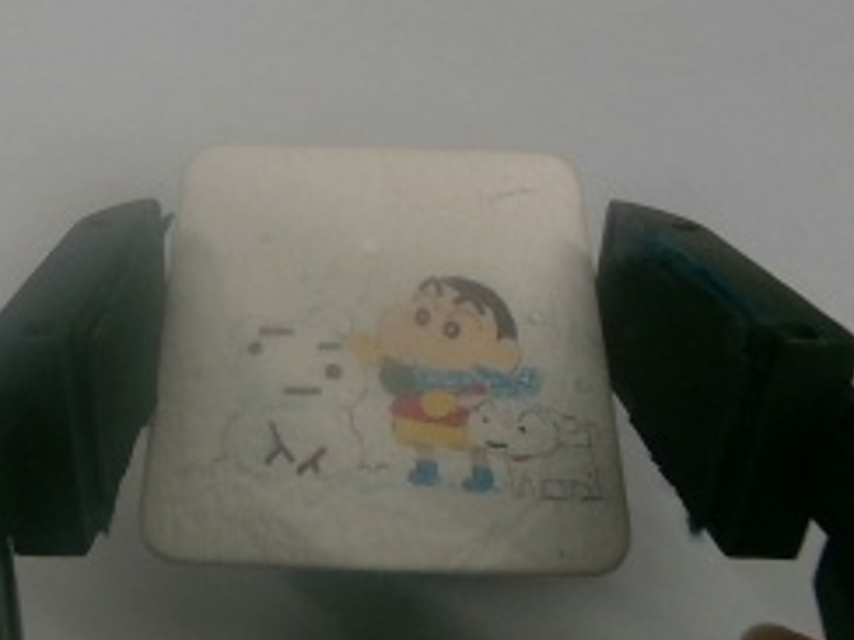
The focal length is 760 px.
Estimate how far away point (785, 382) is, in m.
0.066
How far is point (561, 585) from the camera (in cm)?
11.2
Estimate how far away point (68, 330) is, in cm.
6.7
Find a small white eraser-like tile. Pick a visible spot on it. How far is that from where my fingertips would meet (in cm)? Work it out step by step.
Where the fingertips would meet: pixel (380, 278), depth: about 11.2 cm
Small white eraser-like tile: pixel (386, 417), depth: about 8.2 cm
Ahead = object depth - fingertip depth = 8.2 - 11.2 = -3.0 cm
Right of the fingertips: about -0.2 cm
Down from the fingertips: about 1.3 cm
Distance = sqrt(ahead^2 + right^2 + down^2) = sqrt((-3.0)^2 + (-0.2)^2 + 1.3^2) = 3.3 cm
